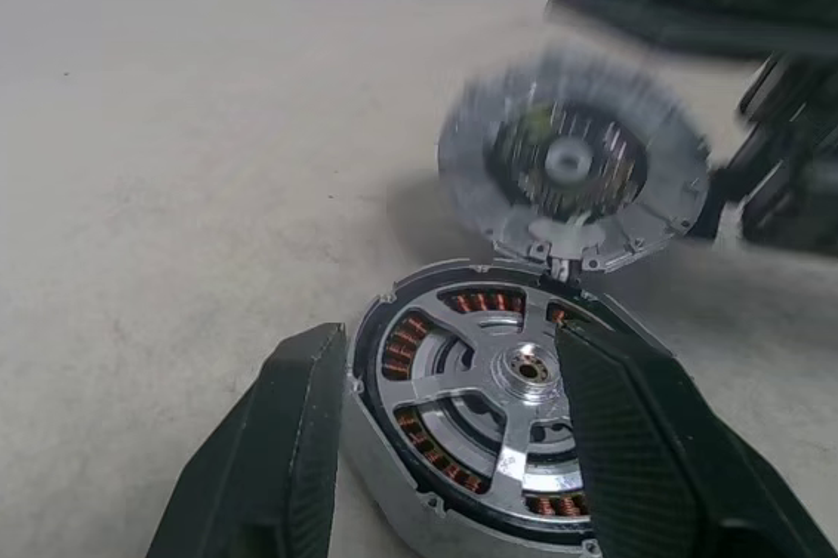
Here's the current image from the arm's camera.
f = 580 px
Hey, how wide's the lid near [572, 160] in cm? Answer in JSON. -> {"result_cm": 8.1}
